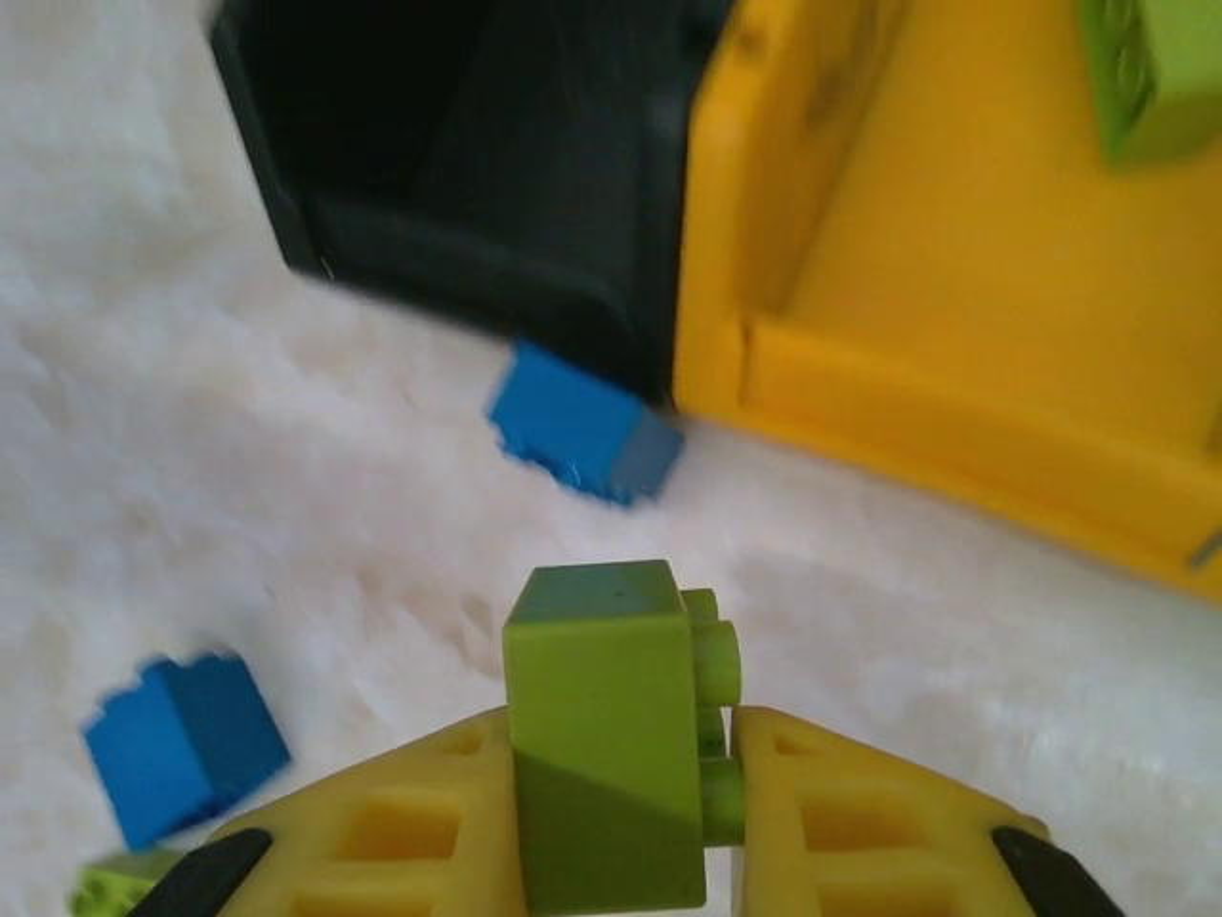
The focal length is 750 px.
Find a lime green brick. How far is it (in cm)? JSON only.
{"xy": [594, 688], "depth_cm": 7.6}
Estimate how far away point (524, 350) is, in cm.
16.7
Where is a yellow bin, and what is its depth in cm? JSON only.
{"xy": [917, 411], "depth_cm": 14.5}
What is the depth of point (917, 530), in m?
0.182
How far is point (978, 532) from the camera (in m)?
0.178
